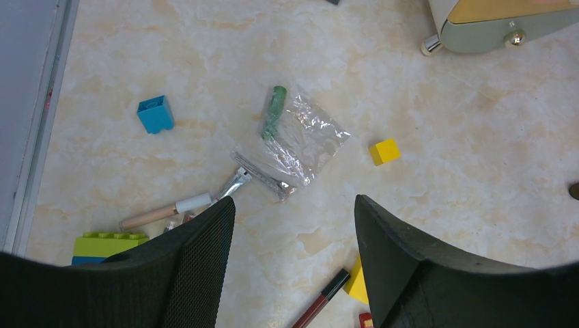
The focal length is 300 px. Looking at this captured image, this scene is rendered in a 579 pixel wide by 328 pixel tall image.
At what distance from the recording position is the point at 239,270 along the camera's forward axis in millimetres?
343

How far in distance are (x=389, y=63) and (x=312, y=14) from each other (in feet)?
0.41

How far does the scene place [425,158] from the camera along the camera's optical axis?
38.6 centimetres

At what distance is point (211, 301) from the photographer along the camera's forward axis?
0.11 meters

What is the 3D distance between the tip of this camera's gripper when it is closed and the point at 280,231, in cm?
21.5

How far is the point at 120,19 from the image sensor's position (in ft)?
1.25

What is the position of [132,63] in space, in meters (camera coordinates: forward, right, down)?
(0.373, -0.207, -0.128)

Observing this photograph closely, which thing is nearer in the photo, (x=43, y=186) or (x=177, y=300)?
(x=177, y=300)

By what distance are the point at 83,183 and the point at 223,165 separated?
164 mm

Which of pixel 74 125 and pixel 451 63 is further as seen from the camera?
pixel 451 63

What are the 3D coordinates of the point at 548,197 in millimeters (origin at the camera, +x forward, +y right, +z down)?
(391, 341, 44)

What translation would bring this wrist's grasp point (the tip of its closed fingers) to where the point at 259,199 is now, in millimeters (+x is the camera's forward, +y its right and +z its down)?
(209, -43, 24)

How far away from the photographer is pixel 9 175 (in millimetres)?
374

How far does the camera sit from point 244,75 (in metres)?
0.38

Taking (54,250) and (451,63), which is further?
(451,63)

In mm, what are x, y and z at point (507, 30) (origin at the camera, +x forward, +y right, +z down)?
(345, 253, -158)

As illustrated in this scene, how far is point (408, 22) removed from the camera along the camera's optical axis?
1.370 feet

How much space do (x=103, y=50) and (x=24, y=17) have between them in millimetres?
108

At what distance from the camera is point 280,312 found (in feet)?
1.11

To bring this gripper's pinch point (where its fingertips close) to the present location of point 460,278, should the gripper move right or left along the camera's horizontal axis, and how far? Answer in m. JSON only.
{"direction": "right", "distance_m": 0.032}

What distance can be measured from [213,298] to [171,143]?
11.36 inches

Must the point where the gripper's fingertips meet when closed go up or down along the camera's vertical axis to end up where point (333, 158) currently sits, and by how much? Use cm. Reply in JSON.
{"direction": "up", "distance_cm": 2.6}

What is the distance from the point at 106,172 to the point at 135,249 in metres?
0.32

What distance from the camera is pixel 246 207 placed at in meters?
0.36

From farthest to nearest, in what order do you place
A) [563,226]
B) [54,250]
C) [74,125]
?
[563,226] → [74,125] → [54,250]

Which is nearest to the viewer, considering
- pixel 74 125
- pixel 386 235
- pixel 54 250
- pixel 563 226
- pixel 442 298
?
pixel 442 298

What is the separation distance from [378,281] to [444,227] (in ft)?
1.02
